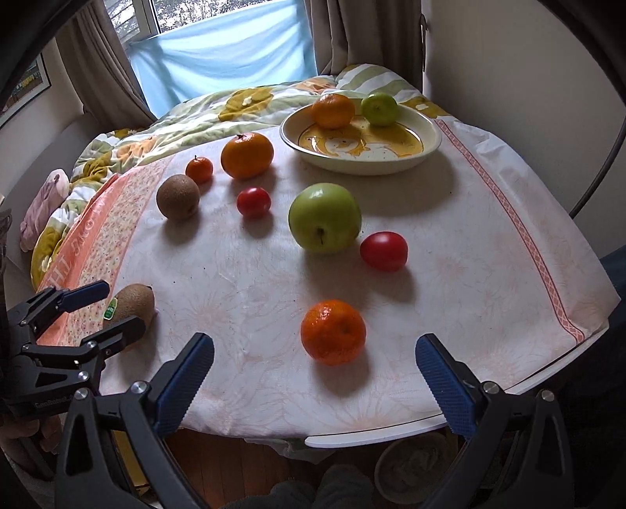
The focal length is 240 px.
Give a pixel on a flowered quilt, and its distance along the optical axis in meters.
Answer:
(164, 121), 0.961 meters

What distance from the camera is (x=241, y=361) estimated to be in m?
0.151

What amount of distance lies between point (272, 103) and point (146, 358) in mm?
886

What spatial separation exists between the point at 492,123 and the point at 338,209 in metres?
0.978

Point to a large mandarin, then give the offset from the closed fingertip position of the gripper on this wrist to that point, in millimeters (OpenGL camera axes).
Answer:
[247, 155], offset (-71, 155, -98)

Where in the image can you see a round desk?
[391, 435]

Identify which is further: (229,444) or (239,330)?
(229,444)

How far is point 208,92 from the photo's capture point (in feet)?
3.672

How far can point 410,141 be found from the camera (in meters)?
0.264

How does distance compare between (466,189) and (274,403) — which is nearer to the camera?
(274,403)

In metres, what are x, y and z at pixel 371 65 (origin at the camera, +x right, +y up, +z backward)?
(0.267, 0.936, -0.793)

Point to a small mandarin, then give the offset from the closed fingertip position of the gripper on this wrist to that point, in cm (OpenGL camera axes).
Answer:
[333,332], offset (1.0, 0.1, 0.1)

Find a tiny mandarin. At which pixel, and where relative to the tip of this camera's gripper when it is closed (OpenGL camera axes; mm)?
(199, 168), offset (-142, 158, -126)

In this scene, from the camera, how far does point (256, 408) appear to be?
13.1cm

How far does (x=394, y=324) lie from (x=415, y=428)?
72 mm

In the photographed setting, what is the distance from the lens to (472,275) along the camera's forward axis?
16.6cm

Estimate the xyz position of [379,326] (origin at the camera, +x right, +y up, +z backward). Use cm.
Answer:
(4.5, -4.0, -15.6)

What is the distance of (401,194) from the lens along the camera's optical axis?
221 millimetres

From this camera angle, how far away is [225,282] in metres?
0.188

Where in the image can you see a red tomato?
(384,250)

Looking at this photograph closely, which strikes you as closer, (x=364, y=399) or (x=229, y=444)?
(x=364, y=399)

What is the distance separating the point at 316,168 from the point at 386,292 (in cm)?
16.5

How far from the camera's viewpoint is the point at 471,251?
178 mm
